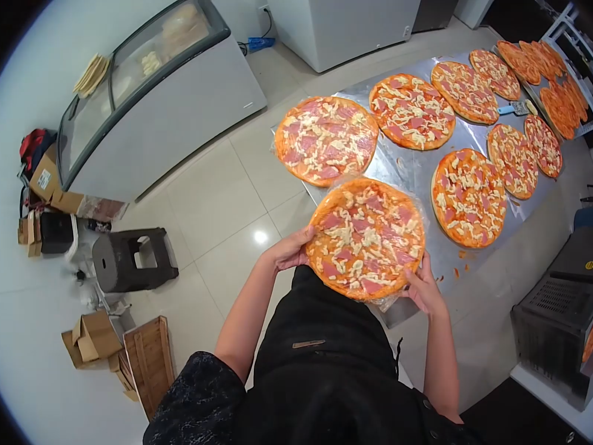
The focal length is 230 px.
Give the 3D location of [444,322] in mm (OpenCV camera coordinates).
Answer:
(278, 186, 330)

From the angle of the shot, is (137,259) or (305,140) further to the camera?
(137,259)

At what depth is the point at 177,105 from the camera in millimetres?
950

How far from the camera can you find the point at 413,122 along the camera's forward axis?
0.495 metres

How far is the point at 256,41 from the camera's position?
1450mm

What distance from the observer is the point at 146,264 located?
1605mm

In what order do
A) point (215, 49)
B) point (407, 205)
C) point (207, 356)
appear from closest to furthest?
point (207, 356) → point (407, 205) → point (215, 49)

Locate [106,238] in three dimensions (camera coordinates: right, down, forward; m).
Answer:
(-1.129, 0.073, 0.991)

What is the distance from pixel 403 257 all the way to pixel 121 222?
2202 mm

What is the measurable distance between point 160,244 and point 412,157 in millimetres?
1532

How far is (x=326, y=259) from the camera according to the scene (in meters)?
0.448

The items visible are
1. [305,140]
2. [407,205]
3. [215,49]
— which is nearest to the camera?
[407,205]

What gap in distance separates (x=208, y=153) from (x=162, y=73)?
2.604 feet

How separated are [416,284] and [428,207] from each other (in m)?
0.204

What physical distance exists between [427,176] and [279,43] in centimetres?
176.8

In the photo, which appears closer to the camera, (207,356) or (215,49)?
(207,356)

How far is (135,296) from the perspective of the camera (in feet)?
4.923

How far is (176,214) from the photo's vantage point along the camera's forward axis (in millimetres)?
1484

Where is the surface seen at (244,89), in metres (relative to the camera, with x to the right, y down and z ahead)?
(-0.297, -0.732, 1.076)

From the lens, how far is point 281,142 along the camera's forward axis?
0.536m

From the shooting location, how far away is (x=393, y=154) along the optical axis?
20.15 inches

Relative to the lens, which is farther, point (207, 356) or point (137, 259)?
point (137, 259)

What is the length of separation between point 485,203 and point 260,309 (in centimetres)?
60.9
